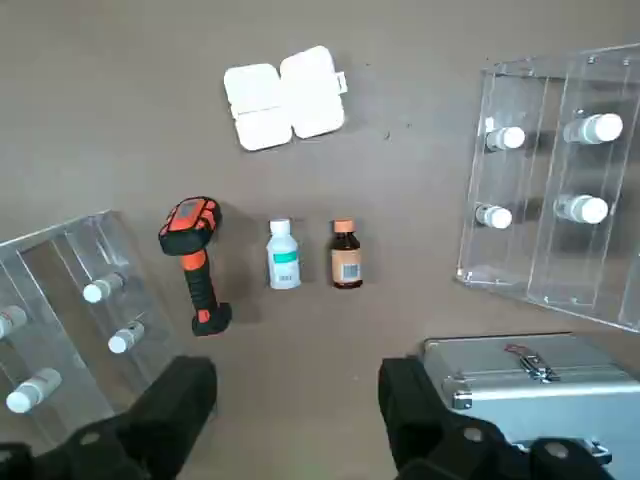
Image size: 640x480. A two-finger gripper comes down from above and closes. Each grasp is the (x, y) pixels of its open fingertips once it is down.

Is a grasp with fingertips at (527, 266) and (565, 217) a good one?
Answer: No

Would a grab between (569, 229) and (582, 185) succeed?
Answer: Yes

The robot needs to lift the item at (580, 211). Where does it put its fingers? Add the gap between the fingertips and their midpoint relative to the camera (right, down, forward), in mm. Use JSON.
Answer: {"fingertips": [[572, 228], [585, 187]], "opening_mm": 51, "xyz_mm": [314, -44, 471]}

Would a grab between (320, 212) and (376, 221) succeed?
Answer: No

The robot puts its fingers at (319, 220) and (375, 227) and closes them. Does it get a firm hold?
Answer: No

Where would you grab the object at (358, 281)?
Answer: [[325, 252], [366, 250]]

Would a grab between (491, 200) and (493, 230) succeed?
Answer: Yes

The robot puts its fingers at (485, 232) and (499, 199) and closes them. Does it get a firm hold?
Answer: Yes

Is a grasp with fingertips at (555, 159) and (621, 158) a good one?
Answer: No

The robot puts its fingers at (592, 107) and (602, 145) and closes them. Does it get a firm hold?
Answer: Yes

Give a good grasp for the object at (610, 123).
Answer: [[590, 153], [591, 107]]

